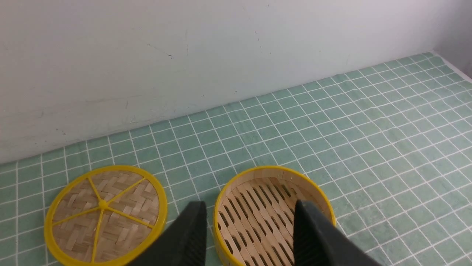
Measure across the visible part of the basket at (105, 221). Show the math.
Physical size: about 22.5 cm
Edge pixels: (46, 215), (165, 215)
Size in the image = 165 - 46 = 119 px
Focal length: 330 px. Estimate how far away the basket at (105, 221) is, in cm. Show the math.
Distance from the camera = focal length * physical size / size in the image = 330 * 22.5 / 119 = 62.4 cm
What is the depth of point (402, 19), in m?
0.913
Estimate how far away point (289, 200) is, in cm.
67.2
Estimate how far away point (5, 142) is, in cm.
71.0
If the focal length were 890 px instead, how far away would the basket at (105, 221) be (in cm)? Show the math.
Distance from the camera = focal length * physical size / size in the image = 890 * 22.5 / 119 = 168.3 cm
